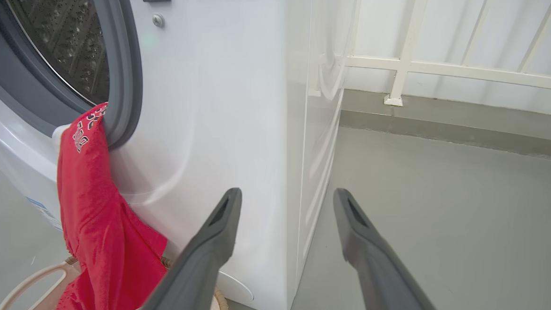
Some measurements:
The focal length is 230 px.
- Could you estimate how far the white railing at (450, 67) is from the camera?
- 77.6 cm
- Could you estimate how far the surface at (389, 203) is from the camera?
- 59.7 cm
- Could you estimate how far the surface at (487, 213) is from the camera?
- 56.0 cm
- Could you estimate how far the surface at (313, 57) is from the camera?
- 17.4 cm
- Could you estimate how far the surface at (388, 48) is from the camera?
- 84.5 cm
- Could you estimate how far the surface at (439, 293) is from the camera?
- 40.6 cm
